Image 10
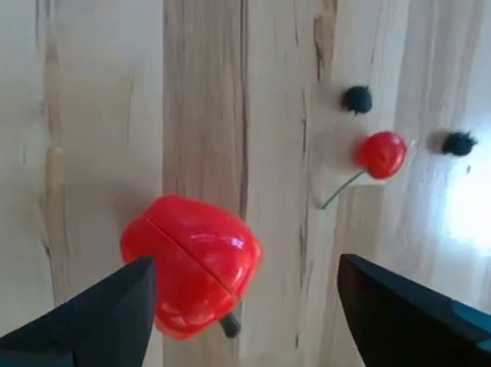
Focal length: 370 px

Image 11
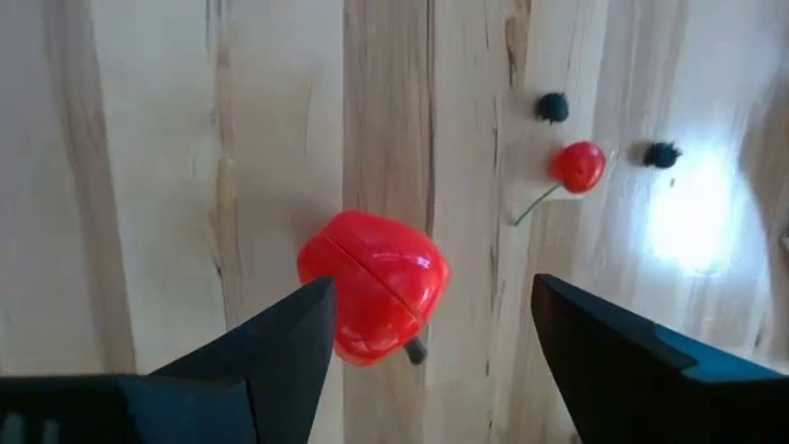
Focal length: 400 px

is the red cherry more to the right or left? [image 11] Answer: Right
